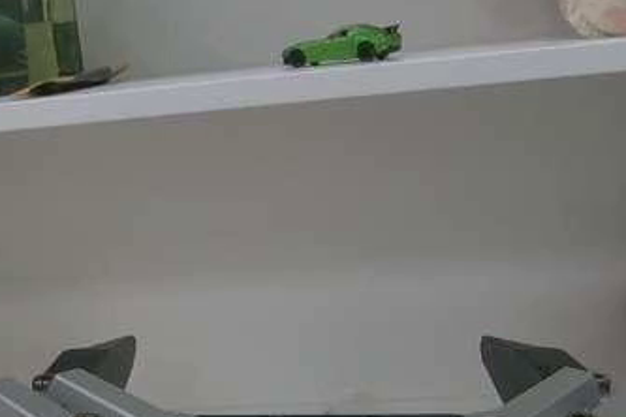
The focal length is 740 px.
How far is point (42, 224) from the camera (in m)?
0.746
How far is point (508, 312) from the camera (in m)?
0.709
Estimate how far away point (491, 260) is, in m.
0.701
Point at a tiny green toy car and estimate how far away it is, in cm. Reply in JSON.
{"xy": [343, 47], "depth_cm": 49.2}
